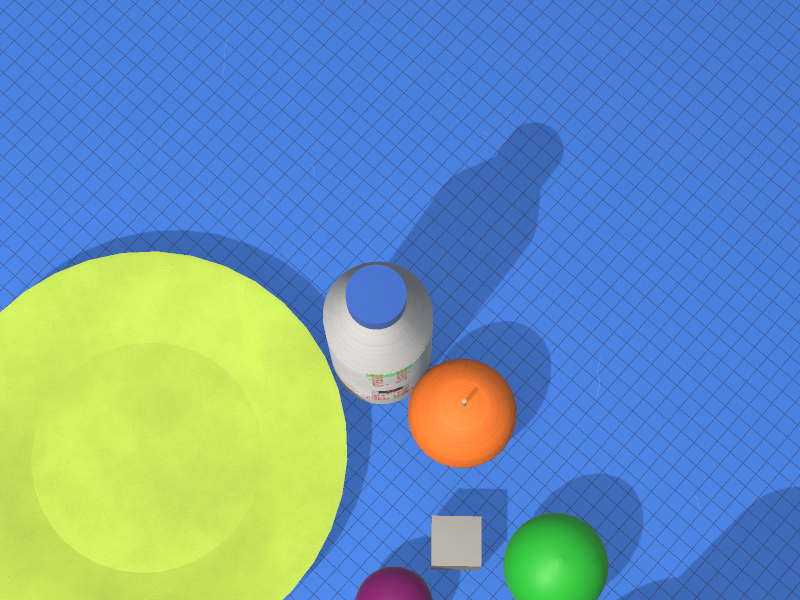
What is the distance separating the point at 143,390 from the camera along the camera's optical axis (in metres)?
0.975

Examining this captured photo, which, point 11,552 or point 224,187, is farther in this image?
point 224,187

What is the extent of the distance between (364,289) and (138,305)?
7.63 inches

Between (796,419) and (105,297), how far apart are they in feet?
1.312

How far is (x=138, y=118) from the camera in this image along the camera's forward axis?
1.017 m

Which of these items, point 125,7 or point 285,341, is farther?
point 125,7

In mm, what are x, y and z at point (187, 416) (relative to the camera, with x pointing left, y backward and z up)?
(121, -971, -66)

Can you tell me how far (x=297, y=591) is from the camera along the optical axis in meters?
0.952

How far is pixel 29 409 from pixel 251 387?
0.127 meters

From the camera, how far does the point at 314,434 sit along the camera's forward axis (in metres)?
0.955

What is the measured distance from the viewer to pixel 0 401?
3.166 ft

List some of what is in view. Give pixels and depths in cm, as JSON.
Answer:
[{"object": "plate", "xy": [162, 436], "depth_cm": 96.9}, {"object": "bottle", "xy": [379, 331], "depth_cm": 85.2}]

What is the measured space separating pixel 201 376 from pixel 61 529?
116 mm

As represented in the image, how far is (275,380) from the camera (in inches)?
38.14

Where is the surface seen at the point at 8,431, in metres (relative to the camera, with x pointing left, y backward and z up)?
(0.221, -0.965, -0.074)

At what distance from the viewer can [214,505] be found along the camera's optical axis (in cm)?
95.9

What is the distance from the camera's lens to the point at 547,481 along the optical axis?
965 millimetres
